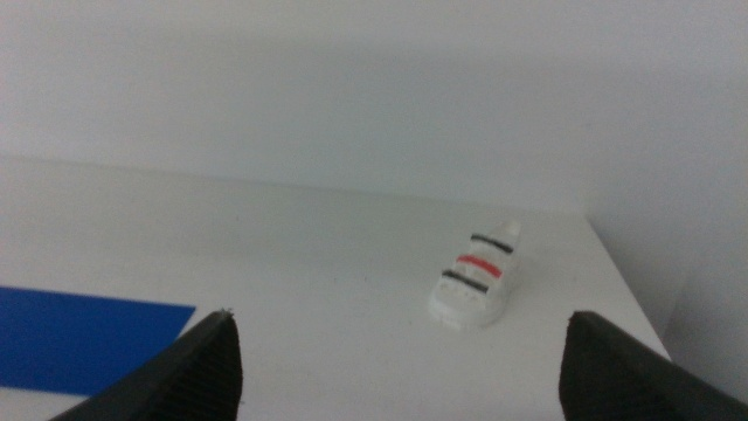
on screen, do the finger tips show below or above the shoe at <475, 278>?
Below
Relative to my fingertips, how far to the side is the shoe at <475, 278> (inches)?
Right by 2.9 in
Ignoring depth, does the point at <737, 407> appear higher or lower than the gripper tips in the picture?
Lower
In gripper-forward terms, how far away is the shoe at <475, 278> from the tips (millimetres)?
Roughly 277 mm
